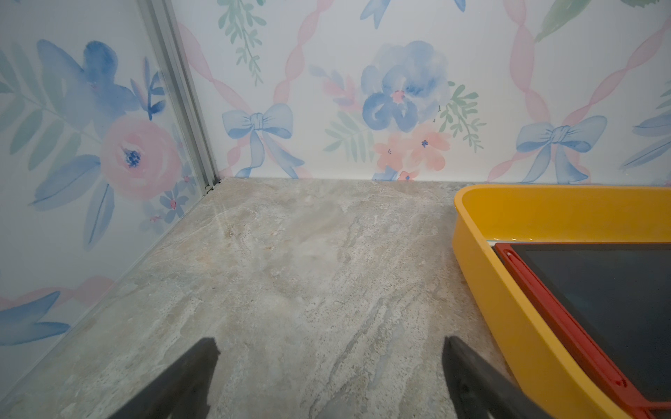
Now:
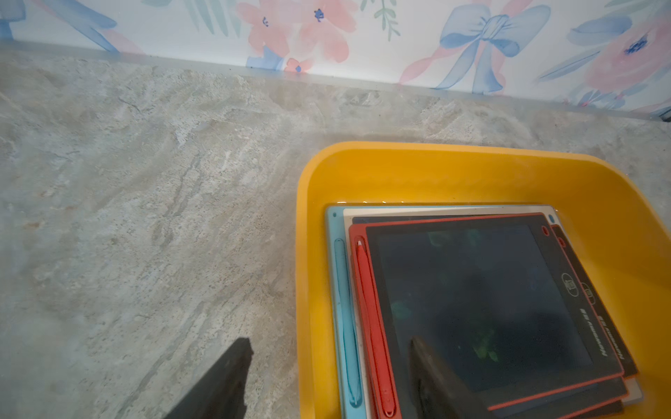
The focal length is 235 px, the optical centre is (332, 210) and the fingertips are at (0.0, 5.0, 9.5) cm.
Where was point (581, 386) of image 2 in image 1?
out of view
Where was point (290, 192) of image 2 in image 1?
[427, 236]
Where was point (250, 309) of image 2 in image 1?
[421, 307]
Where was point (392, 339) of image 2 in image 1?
[582, 321]
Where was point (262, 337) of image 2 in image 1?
[439, 329]
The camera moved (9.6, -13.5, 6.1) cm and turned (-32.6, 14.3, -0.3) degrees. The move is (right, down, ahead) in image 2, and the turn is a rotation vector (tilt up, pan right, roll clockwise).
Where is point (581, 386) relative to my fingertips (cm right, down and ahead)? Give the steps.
Match in image 1: out of view, so can't triangulate
Depth ≈ 19.2 cm
Right of the camera ≈ 20.6 cm
Down from the camera ≈ 13.6 cm
Offset = (right, down, depth) - fingertips = (20.6, 13.6, 19.2) - (0.0, 5.0, 9.5) = (20.6, 8.6, 9.7) cm
Would the fingertips close on that exact spot? no
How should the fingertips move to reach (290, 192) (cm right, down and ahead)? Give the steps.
Match in image 1: (427, 236)
Lens distortion: small
Corrected for the turn = (427, 236) rotated by (32.6, -14.3, 0.3) degrees = (369, 97)
Parallax in y = 97 - 192 = -95 px
Pixels from centre = 97 - 210 = -113 px
Depth = (focal length · move down - pixels from centre · move ahead) / parallax = (235 · (-13.5) - (-113) · 6.1) / (-95) = (-3172.5 - (-689.3)) / (-95) = -2483.2 / (-95) = 26.1 cm
Right of the camera = (x - centre x) · depth / focal length = (290 - 332) · 26.1 / 235 = -4.7 cm
Down from the camera = (y - centre y) · depth / focal length = (192 - 210) · 26.1 / 235 = -2.0 cm
Offset = (right, down, depth) - fingertips = (-4.7, -2.0, 26.1) - (0.0, 5.0, 9.5) = (-4.7, -7.0, 16.6) cm
Would the fingertips close on that exact spot? no
